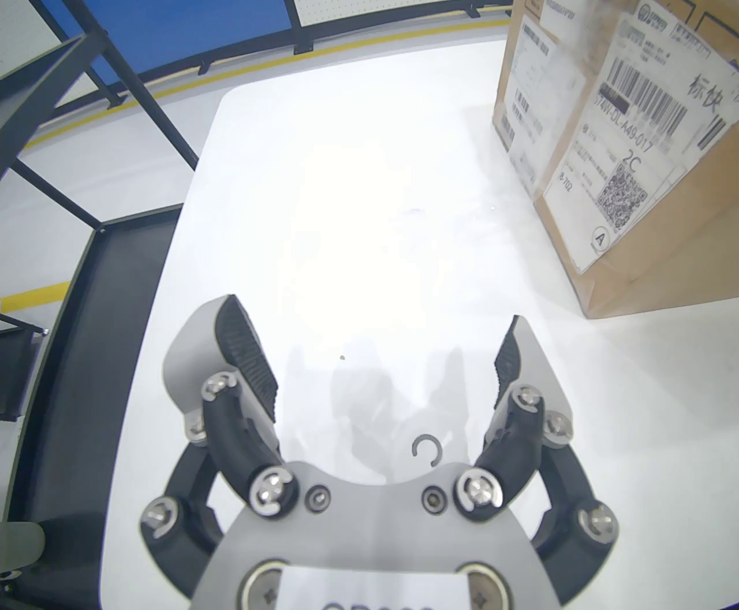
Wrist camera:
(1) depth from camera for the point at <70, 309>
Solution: 22.3 inches
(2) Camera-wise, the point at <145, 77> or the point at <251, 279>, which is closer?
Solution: the point at <251, 279>
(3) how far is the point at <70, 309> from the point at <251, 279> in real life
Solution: 25.8 inches
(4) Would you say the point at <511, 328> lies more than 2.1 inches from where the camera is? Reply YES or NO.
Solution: YES
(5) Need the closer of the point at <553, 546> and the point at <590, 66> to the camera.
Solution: the point at <553, 546>
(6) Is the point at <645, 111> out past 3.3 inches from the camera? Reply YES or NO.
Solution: YES
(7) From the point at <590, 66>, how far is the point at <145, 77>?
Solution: 114.3 inches
